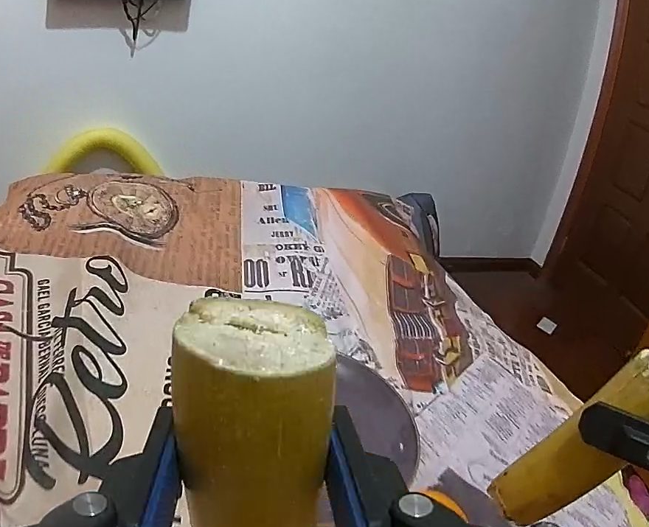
Prompt: What's the camera depth reading for the spot at (206,421)? Round it. Answer in a sentence.
Response: The spot at (206,421) appears at a camera distance of 8 centimetres.

Prompt: Distance between the spot at (70,219) and the spot at (359,194) please
Round it. Answer in a sentence.
Response: The estimated distance from the spot at (359,194) to the spot at (70,219) is 47 centimetres.

Prompt: How far are the spot at (267,242) and the spot at (543,494) from each other? Round it. Answer in a sentence.
Response: The distance of the spot at (267,242) from the spot at (543,494) is about 49 centimetres.

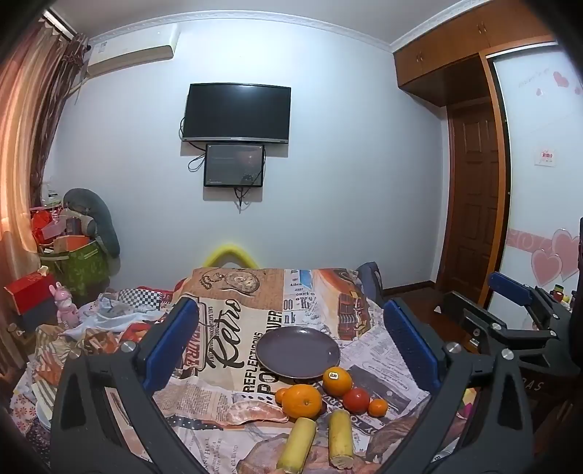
Prompt: What's the camera depth reading for the spot at (427,232)? Round it. Answer in a sentence.
Response: The spot at (427,232) appears at a camera distance of 202 centimetres.

Prompt: Distance between the spot at (143,190) and the spot at (427,232) please
Round it. Answer in a sentence.
Response: The estimated distance from the spot at (427,232) to the spot at (143,190) is 257 centimetres.

Prompt: How far are the spot at (312,73) and the spot at (390,280) from each other? Round it. Answer in a sentence.
Response: The distance of the spot at (312,73) from the spot at (390,280) is about 197 centimetres.

